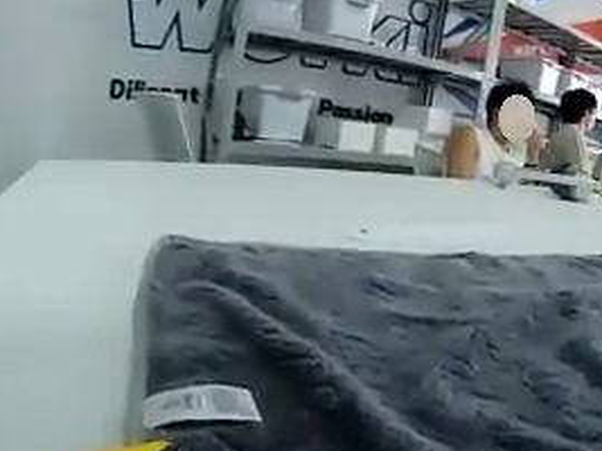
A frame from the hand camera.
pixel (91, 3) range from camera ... 7.2 ft
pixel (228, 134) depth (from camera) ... 7.4 ft
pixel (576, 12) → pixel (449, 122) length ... 7.4 ft
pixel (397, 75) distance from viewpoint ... 9.9 ft
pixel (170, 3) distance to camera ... 7.8 ft
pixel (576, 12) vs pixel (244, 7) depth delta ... 4.9 ft
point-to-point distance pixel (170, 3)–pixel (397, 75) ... 5.1 ft
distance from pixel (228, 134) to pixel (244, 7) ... 1.9 ft
